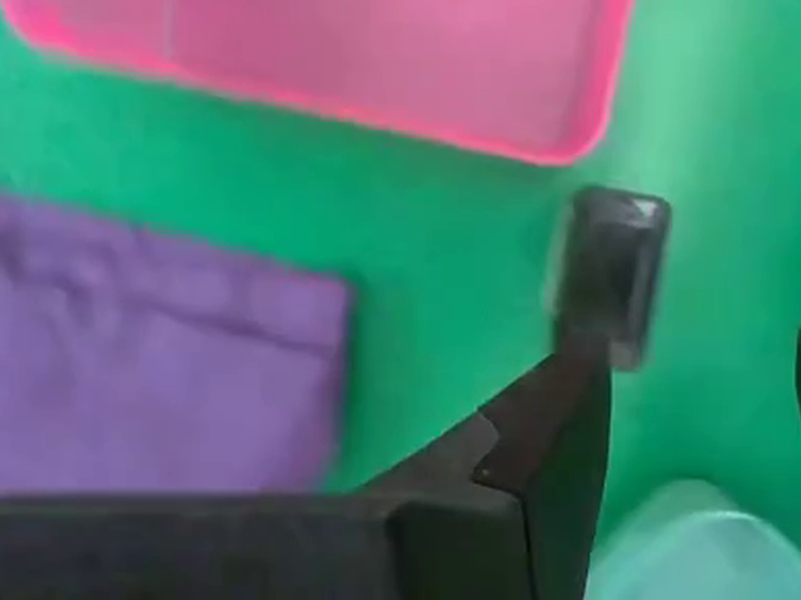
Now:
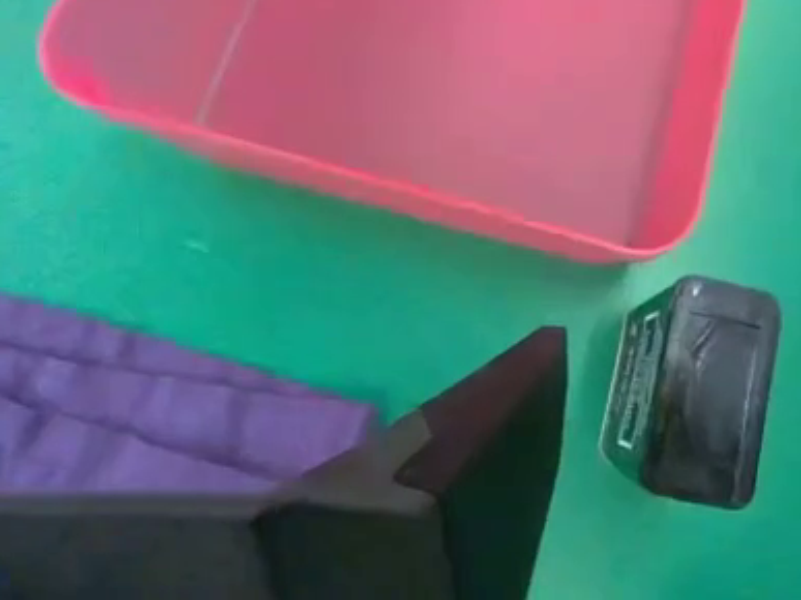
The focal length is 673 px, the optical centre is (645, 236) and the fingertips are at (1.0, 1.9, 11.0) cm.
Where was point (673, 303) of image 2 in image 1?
[585, 211]
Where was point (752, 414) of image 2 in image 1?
[640, 298]
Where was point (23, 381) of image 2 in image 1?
[63, 274]
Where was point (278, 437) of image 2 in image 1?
[280, 310]
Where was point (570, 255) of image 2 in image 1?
[504, 157]
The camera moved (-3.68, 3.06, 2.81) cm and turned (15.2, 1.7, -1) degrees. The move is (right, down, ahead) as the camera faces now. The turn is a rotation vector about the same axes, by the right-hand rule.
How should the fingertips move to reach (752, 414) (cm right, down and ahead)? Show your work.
In image 1: (640, 298)
Lens distortion: small
Corrected for the turn = (640, 298) rotated by (-15.2, -1.7, 1) degrees = (616, 487)
Parallax in x = 616 - 752 = -136 px
Pixels from centre = 616 - 645 = -29 px
Depth = (focal length · move right - pixels from centre · move ahead) / parallax = (673 · (-3.68) - (-29) · 2.81) / (-136) = (-2476.64 - (-81.49)) / (-136) = -2395.15 / (-136) = 17.6 cm
Right of the camera = (x - centre x) · depth / focal length = (752 - 645) · 17.6 / 673 = 2.8 cm
Down from the camera = (y - centre y) · depth / focal length = (414 - 236) · 17.6 / 673 = 4.7 cm
Offset = (right, down, depth) - fingertips = (2.8, 4.7, 17.6) - (1.0, 1.9, 11.0) = (1.8, 2.8, 6.6) cm
Between the fingers? no
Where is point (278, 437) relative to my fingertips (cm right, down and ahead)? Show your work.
In image 1: (280, 310)
Lens distortion: small
Corrected for the turn = (280, 310) rotated by (-15.2, -1.7, 1) degrees = (225, 496)
Parallax in y = 496 - 437 = 59 px
Pixels from centre = 496 - 236 = 260 px
Depth = (focal length · move down - pixels from centre · move ahead) / parallax = (673 · 3.06 - 260 · 2.81) / 59 = (2059.38 - 730.6) / 59 = 1328.78 / 59 = 22.5 cm
Right of the camera ≈ -12.4 cm
Down from the camera ≈ 6.8 cm
Offset = (right, down, depth) - fingertips = (-12.4, 6.8, 22.5) - (1.0, 1.9, 11.0) = (-13.4, 4.9, 11.5) cm
Between the fingers? no
